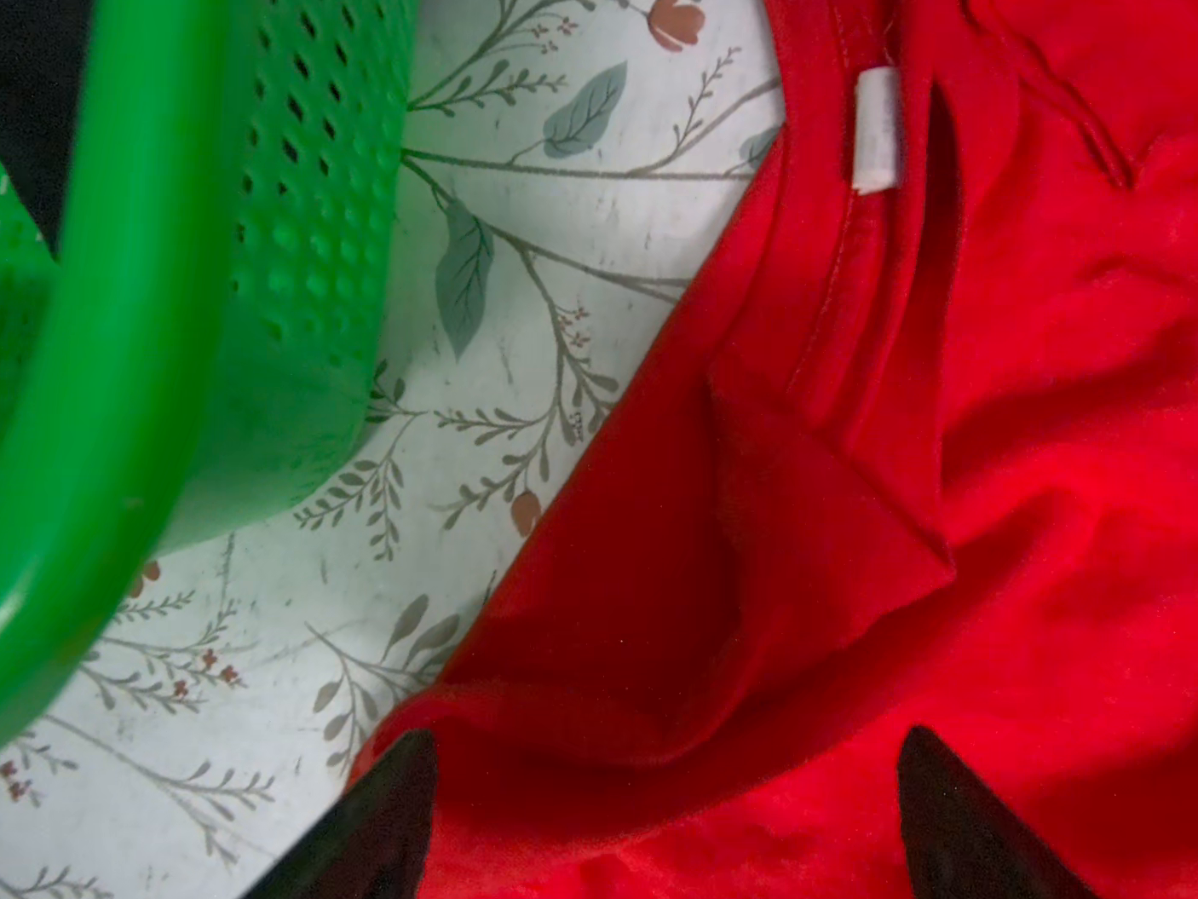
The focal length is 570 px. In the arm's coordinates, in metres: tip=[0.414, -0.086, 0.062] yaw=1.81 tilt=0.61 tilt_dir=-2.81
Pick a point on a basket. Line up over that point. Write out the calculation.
Basket: pixel (96, 407)
Spot straight below the gripper: (667, 694)
Offset right in the picture ≈ -0.048 m
Offset up in the picture ≈ 0.047 m
Picture right, in the arm's axes = (cos(yaw), sin(yaw)) = (cos(1.81), sin(1.81)) = (-0.237, 0.972)
Picture up, in the arm's axes = (-sin(yaw), cos(yaw)) = (-0.972, -0.237)
Move = offset right · picture right + offset up · picture up = -0.048 · (-0.237, 0.972) + 0.047 · (-0.972, -0.237) = (-0.034, -0.058) m
Target = tip + move = (0.414, -0.086) + (-0.034, -0.058) = (0.380, -0.144) m
Length of the move = √((-0.034)² + (-0.058)²) = 0.067 m
Lined up before the move (within 0.02 m)? 0.067 ≥ 0.02, so no
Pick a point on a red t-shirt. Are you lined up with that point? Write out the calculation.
Red t-shirt: pixel (1028, 468)
Spot straight below the gripper: (667, 694)
Offset right in the picture ≈ 0.082 m
Offset up in the picture ≈ 0.048 m
Picture right, in the arm's axes = (cos(yaw), sin(yaw)) = (cos(1.81), sin(1.81)) = (-0.237, 0.972)
Picture up, in the arm's axes = (-sin(yaw), cos(yaw)) = (-0.972, -0.237)
Move = offset right · picture right + offset up · picture up = 0.082 · (-0.237, 0.972) + 0.048 · (-0.972, -0.237) = (-0.066, 0.068) m
Target = tip + move = (0.414, -0.086) + (-0.066, 0.068) = (0.348, -0.018) m
Length of the move = √((-0.066)² + 0.068²) = 0.095 m
Lined up (within 0.02 m)? 0.095 ≥ 0.02, so no
